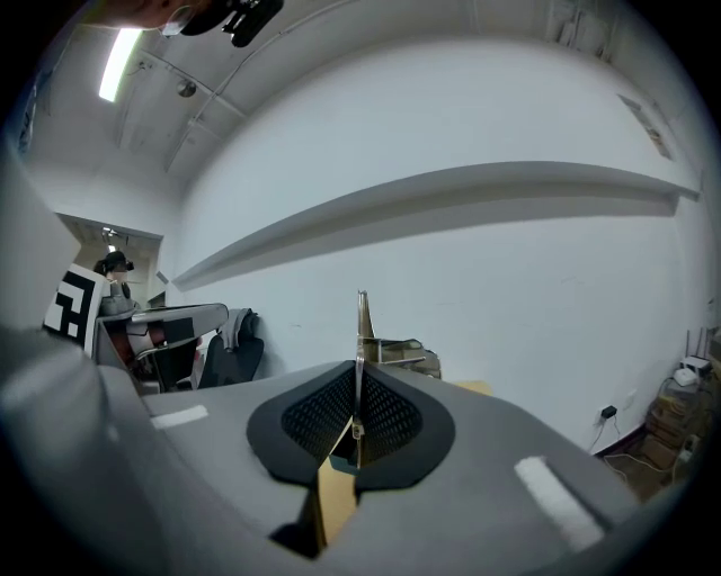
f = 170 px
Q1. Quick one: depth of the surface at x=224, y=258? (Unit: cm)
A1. About 113.2 centimetres

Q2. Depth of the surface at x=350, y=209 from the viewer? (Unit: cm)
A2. About 73.3 centimetres

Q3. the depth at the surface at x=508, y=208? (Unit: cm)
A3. About 53.7 centimetres

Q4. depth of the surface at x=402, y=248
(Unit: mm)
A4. About 693 millimetres

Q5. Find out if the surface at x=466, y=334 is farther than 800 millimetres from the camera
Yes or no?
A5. No

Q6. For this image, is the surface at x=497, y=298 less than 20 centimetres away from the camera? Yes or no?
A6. No

